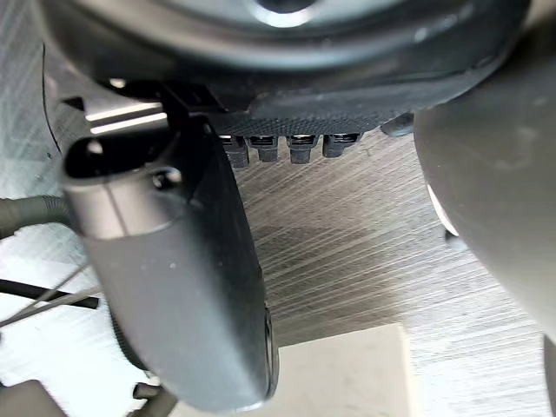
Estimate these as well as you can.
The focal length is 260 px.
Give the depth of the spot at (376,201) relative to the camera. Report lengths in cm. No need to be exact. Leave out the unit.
68
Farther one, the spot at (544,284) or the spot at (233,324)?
spot at (544,284)
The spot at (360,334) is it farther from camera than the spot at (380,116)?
yes
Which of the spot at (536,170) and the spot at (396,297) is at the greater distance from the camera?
spot at (396,297)
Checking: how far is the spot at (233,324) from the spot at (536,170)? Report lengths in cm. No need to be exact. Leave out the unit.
11
